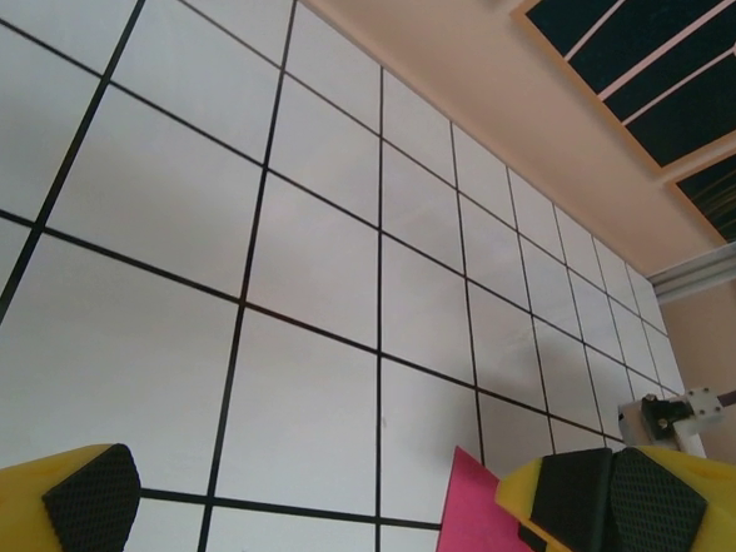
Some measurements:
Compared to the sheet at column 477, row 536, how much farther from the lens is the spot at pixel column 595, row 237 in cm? About 39.5 cm further away.
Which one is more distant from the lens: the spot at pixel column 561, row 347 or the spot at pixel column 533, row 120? Looks like the spot at pixel column 533, row 120.
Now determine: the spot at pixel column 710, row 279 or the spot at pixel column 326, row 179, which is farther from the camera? The spot at pixel column 710, row 279 is the farther one.
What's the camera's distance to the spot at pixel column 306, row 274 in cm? That's 30.8 cm.
